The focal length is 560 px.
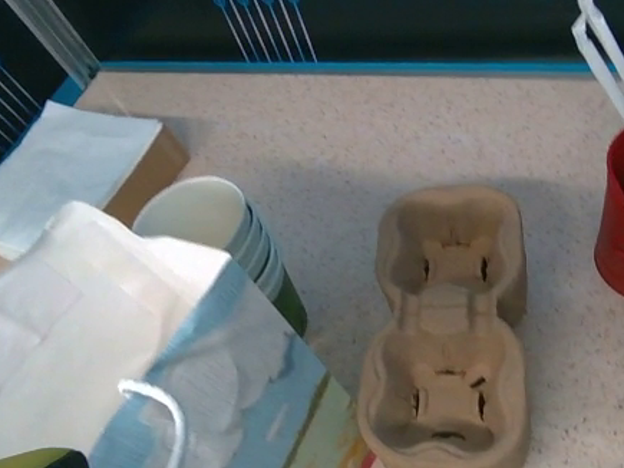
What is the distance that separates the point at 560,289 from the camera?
45.6 centimetres

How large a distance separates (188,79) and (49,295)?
0.578 meters

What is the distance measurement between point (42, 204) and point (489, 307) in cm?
52.4

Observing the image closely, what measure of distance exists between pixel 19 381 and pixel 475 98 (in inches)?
20.20

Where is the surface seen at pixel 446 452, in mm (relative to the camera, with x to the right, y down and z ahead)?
(79, 129, 319)

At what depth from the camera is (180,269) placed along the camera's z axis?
10.49 inches

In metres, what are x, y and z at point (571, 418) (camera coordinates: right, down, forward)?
(0.192, 0.136, 0.395)

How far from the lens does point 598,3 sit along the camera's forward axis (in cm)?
55.4

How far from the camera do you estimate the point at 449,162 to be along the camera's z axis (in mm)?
577

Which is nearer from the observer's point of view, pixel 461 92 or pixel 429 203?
pixel 429 203

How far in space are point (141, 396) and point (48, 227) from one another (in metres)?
0.126

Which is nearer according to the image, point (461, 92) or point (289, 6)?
point (461, 92)

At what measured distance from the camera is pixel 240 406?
0.253 metres

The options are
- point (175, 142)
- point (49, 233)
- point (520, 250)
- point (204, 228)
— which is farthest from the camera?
point (175, 142)

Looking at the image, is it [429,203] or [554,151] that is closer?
[429,203]

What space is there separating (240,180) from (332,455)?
0.386 meters

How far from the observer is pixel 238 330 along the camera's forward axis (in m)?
0.244

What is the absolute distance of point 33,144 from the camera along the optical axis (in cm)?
74.0

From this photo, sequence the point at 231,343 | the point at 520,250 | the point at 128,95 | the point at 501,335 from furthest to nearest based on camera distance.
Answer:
the point at 128,95, the point at 520,250, the point at 501,335, the point at 231,343

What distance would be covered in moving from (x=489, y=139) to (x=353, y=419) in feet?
1.120

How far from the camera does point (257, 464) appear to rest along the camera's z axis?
0.277 meters

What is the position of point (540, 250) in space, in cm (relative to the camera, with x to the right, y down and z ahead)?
(20.2, 1.4, 48.3)

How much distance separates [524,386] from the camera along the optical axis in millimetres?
324
